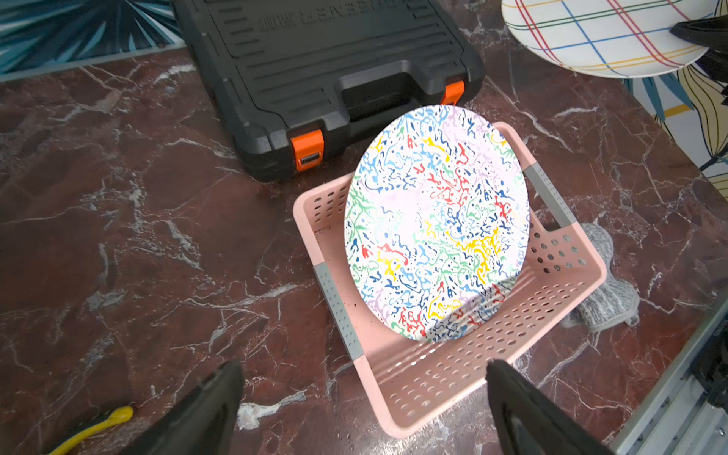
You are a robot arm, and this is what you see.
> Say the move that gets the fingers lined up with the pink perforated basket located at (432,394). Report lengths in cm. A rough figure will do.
Right 6 cm, then down 14 cm
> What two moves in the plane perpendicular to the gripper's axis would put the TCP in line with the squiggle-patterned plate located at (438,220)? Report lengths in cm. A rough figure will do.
Right 9 cm, then down 4 cm
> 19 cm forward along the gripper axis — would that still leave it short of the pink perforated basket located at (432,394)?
No
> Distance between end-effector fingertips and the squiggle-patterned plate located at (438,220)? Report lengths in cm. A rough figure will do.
Approximately 23 cm
